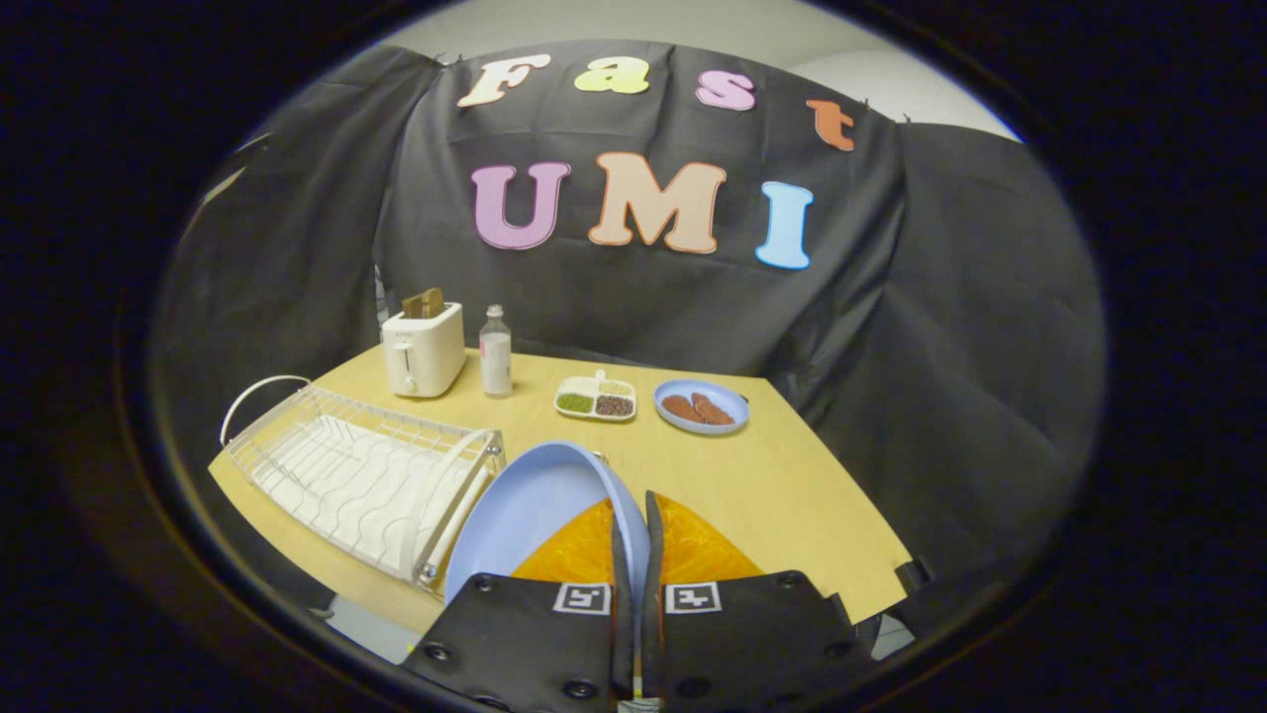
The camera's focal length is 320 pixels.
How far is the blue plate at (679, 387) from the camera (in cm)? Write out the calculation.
Real size ~ 19.6 cm
Opposite edges: (653, 395), (747, 419)
Apparent size = sqrt((747 - 653)**2 + (419 - 395)**2) = 97 px
Distance from the camera = focal length * real size / apparent size = 320 * 19.6 / 97 = 64.7 cm
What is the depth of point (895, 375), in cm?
74.2
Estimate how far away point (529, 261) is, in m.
0.795
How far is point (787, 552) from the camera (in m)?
0.318
